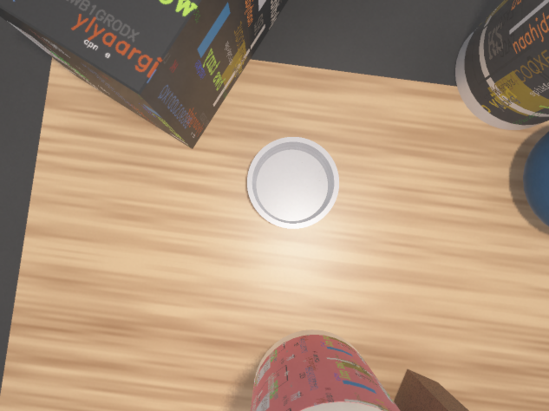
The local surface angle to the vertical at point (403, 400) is 0 degrees.
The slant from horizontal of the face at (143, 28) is 0 degrees.
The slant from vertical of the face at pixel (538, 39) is 0 degrees.
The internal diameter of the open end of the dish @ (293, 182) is 4.6 centimeters.
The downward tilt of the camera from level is 87 degrees.
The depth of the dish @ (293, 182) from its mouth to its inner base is 1.7 centimeters.
